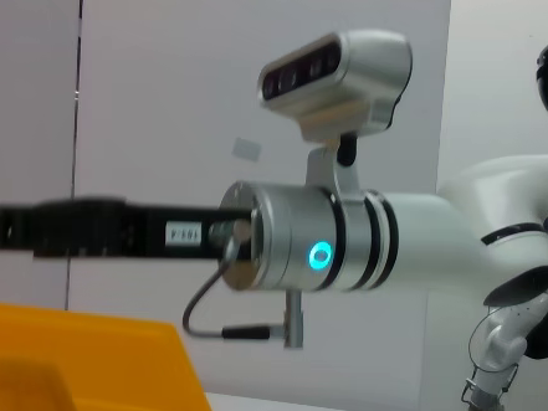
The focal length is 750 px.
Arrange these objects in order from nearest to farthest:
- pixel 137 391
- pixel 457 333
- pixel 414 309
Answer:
pixel 137 391 → pixel 414 309 → pixel 457 333

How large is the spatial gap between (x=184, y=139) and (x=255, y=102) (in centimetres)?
9.0

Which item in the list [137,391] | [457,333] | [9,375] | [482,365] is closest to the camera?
[9,375]

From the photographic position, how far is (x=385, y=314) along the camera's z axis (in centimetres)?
79.6

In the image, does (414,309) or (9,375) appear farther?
(414,309)

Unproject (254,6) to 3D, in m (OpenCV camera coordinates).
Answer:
(-0.021, -0.213, 0.830)

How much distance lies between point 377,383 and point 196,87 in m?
0.377

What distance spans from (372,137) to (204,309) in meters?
0.265

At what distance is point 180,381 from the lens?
1.726ft

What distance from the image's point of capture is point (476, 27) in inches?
102.28

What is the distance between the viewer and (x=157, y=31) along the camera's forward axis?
85.4cm

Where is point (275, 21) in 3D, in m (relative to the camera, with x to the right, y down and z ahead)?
(0.002, -0.197, 0.825)

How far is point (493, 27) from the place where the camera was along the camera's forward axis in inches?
101.73

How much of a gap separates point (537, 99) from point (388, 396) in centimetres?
198.9

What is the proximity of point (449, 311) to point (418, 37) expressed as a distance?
195.5 centimetres

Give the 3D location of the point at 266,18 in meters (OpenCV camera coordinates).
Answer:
(-0.008, -0.201, 0.827)

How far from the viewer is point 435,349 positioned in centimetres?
262.2

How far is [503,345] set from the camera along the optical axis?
189.6cm

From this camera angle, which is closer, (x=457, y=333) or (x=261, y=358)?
(x=261, y=358)

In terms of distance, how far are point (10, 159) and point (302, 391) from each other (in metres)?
0.384

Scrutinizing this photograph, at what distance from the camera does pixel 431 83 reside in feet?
2.582

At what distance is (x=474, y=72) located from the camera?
2595mm

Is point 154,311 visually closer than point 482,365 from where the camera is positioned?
Yes
